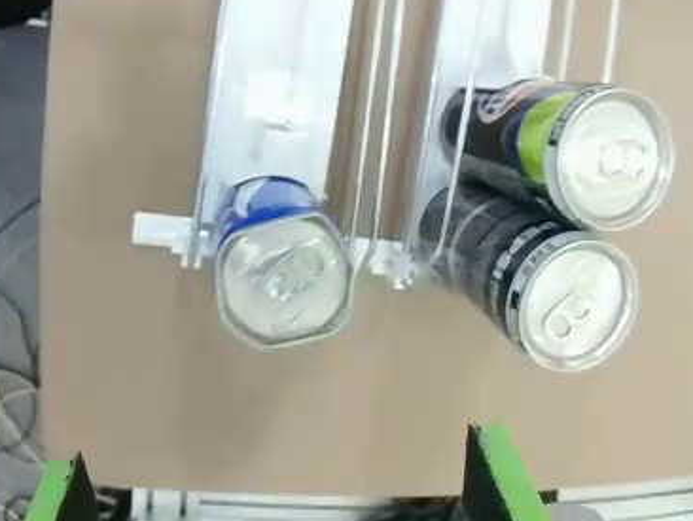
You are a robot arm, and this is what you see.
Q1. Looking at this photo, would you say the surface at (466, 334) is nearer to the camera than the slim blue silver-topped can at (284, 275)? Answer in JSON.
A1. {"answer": false}

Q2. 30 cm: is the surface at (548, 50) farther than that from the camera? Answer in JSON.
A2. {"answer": true}

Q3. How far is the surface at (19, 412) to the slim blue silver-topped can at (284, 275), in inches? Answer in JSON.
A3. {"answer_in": 50.5}

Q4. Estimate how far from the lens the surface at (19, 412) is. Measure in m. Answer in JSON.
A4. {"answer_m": 1.296}

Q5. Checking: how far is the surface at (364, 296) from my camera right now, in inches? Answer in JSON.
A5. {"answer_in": 15.8}

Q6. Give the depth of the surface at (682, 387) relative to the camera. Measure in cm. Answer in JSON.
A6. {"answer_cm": 46.8}

